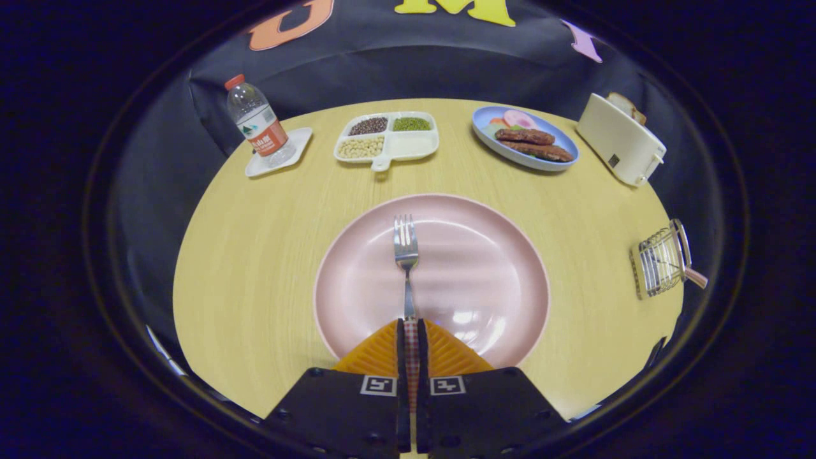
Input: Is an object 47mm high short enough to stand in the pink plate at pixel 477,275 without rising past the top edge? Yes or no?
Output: no
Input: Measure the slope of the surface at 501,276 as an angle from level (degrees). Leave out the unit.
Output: 4
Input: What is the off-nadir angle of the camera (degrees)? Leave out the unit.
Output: 28
